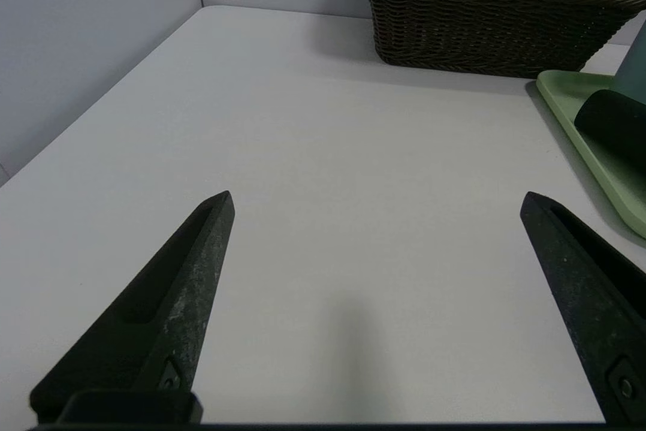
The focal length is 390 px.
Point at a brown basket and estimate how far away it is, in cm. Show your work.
Location: (504, 37)
Edges: (374, 38), (609, 38)
Size in the image = 609 - 374 = 235 px
Real size ≈ 23.9 cm
Distance = focal length × real size / size in the image = 390 × 23.9 / 235 = 39.7 cm
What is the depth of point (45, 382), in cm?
6.1
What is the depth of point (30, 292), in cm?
20.5
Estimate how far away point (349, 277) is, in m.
0.225
